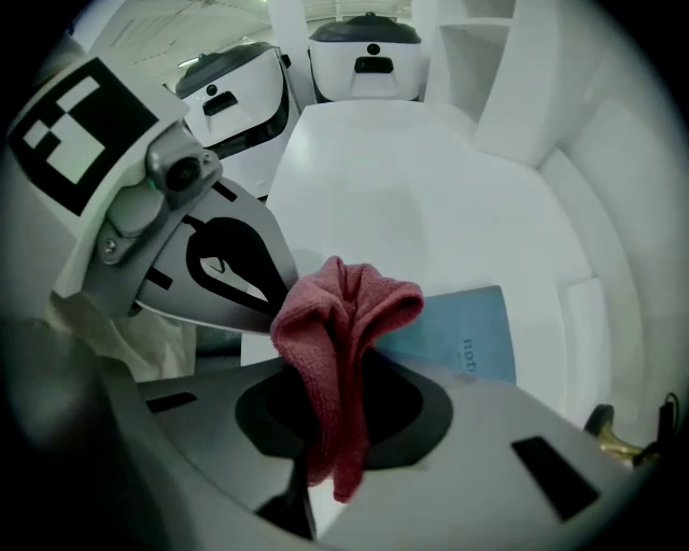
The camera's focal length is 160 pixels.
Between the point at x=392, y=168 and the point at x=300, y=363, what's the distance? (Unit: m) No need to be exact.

Straight line: 0.25m.

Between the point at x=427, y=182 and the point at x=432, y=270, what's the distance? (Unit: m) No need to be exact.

Straight line: 0.13m.

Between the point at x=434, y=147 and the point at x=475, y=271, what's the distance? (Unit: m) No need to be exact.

Straight line: 0.24m.

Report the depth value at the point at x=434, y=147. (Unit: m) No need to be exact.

It's 0.23m away.

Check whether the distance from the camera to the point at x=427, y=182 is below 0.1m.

no

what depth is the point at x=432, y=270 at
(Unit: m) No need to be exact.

Roughly 0.15m from the viewpoint.

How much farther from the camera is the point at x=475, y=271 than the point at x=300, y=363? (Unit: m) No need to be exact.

That's about 0.08m.

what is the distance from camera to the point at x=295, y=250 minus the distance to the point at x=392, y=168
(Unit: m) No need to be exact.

-0.04m, approximately.

